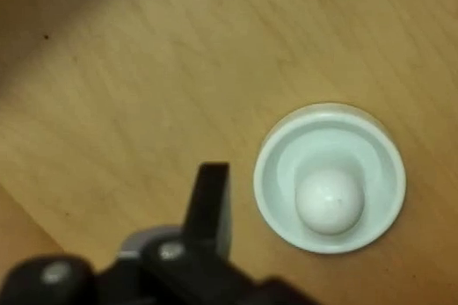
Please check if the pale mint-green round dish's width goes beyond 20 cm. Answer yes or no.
no

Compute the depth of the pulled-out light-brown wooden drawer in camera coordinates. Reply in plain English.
The camera sees the pulled-out light-brown wooden drawer at a depth of 41.5 cm.

